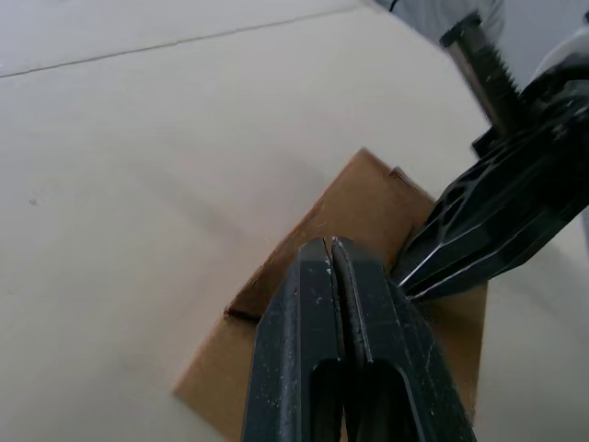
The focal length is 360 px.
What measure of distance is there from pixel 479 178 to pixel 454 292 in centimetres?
3.8

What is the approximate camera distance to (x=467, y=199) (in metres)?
0.112

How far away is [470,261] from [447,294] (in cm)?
1.2

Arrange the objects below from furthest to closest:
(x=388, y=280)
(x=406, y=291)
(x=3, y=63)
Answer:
(x=3, y=63) → (x=406, y=291) → (x=388, y=280)

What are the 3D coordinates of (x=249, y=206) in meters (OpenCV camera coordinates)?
(-0.023, -0.006, 0.177)

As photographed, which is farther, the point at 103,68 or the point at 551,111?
the point at 103,68

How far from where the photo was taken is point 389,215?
5.18 inches

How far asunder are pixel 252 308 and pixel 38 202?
0.315ft

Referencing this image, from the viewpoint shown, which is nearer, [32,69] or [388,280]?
[388,280]

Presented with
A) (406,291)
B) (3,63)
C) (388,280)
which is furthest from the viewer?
(3,63)

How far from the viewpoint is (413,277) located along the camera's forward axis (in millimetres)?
105

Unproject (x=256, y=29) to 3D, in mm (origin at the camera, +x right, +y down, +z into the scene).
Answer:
(-34, -161, 307)

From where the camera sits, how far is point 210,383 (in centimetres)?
9.6

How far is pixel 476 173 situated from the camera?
125 mm

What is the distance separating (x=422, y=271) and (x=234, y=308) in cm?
5.5

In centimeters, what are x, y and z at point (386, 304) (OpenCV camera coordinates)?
(1.6, 1.5, 6.5)

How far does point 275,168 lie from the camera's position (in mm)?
204

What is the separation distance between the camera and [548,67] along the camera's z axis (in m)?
0.147

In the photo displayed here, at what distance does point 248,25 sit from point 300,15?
0.094m

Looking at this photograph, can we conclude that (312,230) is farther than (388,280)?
Yes

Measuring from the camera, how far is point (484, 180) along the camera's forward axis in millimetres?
114

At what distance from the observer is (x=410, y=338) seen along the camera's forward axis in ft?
0.197

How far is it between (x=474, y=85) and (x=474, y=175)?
40 millimetres
